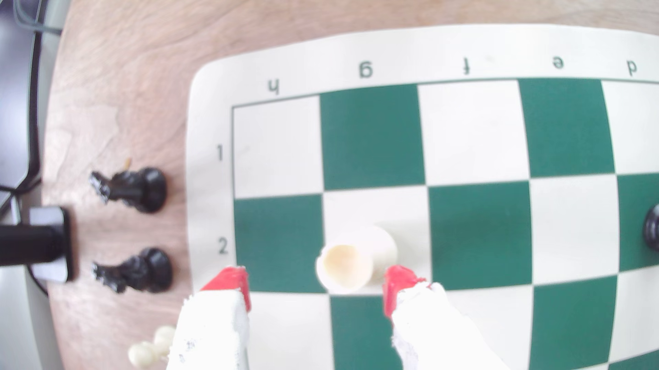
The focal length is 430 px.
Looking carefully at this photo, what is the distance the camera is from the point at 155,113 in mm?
177

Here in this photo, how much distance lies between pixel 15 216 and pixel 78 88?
0.372 ft

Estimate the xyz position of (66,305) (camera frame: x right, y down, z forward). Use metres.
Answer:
(-0.171, 0.069, 0.193)

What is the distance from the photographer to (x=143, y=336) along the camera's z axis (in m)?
0.176

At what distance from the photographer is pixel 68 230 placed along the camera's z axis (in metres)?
0.191

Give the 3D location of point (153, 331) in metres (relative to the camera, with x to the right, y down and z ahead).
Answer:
(-0.092, 0.067, 0.174)

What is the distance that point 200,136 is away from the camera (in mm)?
169

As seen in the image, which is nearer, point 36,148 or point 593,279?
point 593,279

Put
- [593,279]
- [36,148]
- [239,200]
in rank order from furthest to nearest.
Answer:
[36,148] → [239,200] → [593,279]

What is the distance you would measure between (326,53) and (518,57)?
0.243 feet

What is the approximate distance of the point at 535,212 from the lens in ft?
0.446

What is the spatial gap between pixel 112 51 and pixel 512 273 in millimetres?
224

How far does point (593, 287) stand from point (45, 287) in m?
0.337

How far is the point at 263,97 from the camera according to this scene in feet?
0.533

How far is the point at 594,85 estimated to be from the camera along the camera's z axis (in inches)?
5.13

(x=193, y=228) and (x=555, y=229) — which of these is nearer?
(x=555, y=229)

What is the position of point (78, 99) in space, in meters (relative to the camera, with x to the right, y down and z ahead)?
(-0.158, -0.056, 0.195)

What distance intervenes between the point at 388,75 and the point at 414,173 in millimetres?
38

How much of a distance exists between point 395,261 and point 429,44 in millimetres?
81

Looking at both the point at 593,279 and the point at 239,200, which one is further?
the point at 239,200

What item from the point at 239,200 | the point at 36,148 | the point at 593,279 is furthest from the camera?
the point at 36,148

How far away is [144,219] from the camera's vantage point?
177 millimetres

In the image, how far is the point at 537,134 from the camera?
13.6 cm
